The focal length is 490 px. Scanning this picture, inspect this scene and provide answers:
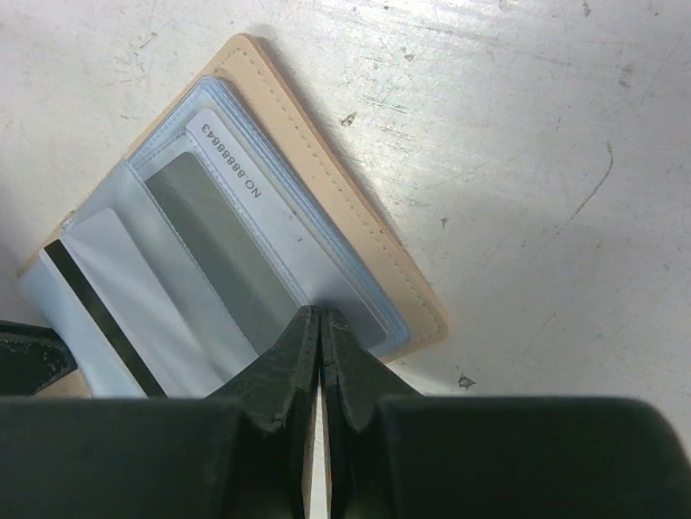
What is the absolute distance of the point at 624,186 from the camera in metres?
0.117

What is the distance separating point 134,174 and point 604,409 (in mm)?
145

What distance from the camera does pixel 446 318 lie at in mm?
145

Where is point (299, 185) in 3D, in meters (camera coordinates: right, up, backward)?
(-0.013, 0.021, -0.138)

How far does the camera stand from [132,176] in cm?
14.8

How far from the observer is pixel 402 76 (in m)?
0.125

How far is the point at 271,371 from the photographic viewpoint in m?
0.091

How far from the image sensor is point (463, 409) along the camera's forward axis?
3.3 cm

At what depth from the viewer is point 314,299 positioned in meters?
0.146

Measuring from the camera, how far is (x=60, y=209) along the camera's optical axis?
18.6 cm

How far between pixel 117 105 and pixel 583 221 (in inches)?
5.76

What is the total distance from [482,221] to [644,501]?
0.107 metres

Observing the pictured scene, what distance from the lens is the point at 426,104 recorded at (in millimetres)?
125

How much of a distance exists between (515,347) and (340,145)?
0.253ft

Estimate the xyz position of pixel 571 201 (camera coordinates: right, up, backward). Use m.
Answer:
(0.056, 0.014, -0.122)

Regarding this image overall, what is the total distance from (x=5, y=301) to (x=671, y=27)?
0.876ft

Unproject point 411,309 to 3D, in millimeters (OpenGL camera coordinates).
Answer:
(20, -15, -146)

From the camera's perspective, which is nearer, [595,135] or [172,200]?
[595,135]

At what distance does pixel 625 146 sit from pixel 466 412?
0.348 ft

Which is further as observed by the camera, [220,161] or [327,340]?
[220,161]

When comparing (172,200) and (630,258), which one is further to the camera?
(172,200)
